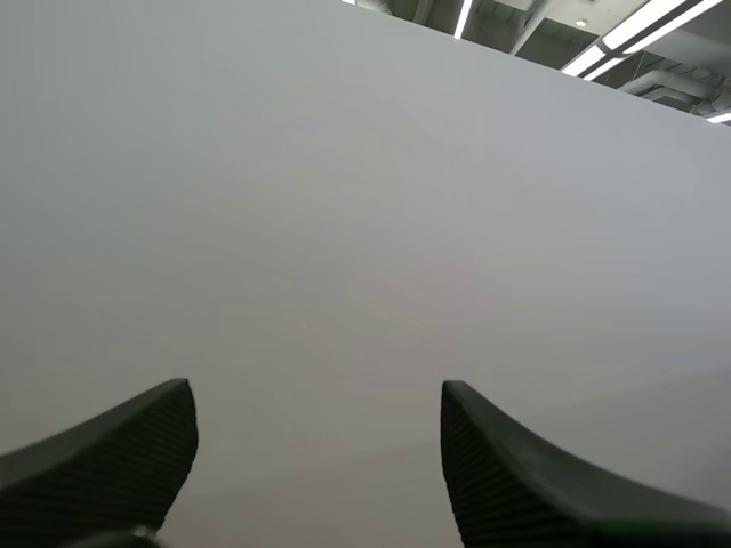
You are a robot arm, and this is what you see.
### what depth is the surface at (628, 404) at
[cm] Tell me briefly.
From where the picture was taken, the surface at (628, 404) is about 47.4 centimetres away.

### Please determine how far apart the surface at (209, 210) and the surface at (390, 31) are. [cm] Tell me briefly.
A string stretched from the surface at (209, 210) to the surface at (390, 31) would measure 26.3 centimetres.

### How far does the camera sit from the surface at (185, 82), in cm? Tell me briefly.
From the viewpoint of this photo, the surface at (185, 82) is 45.9 centimetres away.

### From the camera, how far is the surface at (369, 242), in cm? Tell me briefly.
From the lens, the surface at (369, 242) is about 47.0 centimetres away.

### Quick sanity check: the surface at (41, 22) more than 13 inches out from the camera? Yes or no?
Yes.

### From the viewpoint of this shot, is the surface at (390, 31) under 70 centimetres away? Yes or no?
Yes.

